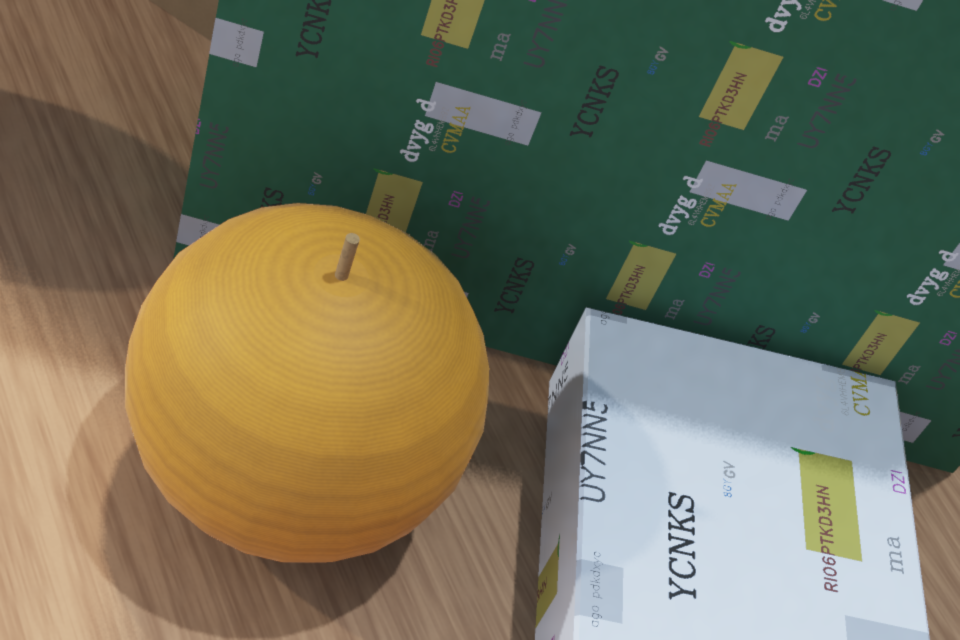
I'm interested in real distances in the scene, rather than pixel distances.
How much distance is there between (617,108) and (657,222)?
0.032m

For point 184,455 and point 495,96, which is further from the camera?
point 495,96

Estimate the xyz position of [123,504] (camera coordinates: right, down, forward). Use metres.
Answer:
(-0.072, 0.037, 0.313)

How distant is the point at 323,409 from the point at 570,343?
0.307 ft

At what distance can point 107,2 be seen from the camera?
0.405 meters

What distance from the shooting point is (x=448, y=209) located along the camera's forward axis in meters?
0.332

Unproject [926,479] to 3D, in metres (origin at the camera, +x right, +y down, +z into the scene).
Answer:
(0.109, 0.039, 0.375)

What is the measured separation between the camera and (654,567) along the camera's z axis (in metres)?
0.302

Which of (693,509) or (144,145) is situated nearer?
(693,509)

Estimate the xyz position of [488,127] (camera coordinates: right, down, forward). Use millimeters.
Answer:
(2, -39, 313)

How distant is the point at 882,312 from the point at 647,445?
0.063 metres

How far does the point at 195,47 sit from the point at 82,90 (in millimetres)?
35

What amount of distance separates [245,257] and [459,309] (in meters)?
0.042

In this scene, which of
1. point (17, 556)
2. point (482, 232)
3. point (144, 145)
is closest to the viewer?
point (17, 556)

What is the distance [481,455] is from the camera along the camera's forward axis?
344 millimetres

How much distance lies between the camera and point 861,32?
0.285 metres

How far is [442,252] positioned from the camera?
34.2 centimetres

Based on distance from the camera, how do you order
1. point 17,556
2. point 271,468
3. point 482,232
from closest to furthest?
point 271,468 → point 17,556 → point 482,232

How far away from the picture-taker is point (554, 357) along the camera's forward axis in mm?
364

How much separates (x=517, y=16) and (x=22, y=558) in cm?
14.1

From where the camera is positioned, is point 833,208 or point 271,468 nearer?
point 271,468

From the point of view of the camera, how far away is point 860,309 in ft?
1.113

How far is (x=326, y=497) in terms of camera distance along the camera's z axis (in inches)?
10.82
